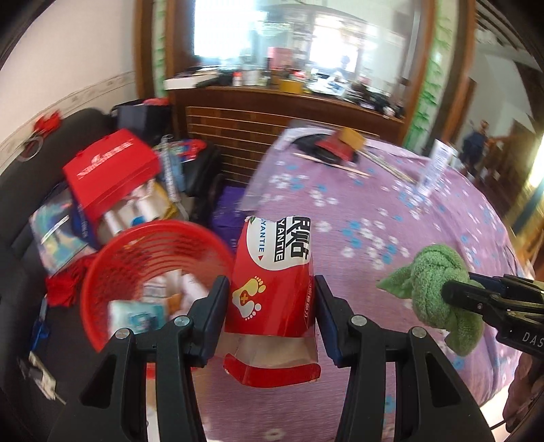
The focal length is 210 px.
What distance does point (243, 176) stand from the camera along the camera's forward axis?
1130 millimetres

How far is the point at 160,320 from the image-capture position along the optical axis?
0.719 ft

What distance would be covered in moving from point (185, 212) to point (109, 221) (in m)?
0.29

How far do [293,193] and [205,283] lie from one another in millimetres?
221

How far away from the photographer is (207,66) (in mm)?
872

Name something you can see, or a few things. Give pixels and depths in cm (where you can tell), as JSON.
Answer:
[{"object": "red mesh basket", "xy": [102, 269]}, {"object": "red box", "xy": [109, 170], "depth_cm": 56.8}]

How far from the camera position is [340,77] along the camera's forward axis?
0.83 meters

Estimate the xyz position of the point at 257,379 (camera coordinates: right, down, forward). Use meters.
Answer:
(-0.006, 0.071, 0.078)

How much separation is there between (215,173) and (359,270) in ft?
2.97

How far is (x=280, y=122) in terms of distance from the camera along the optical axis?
86.2cm

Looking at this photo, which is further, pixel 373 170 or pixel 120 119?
pixel 120 119

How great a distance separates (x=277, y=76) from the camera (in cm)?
82.3

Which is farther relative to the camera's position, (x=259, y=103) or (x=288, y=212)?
(x=259, y=103)

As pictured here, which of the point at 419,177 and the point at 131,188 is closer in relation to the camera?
the point at 419,177

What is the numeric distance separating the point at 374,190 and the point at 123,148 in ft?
2.87

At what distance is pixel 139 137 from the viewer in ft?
2.60

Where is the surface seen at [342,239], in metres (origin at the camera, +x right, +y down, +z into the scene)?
(0.115, 0.020, 0.324)

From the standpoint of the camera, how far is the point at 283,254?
10.0cm
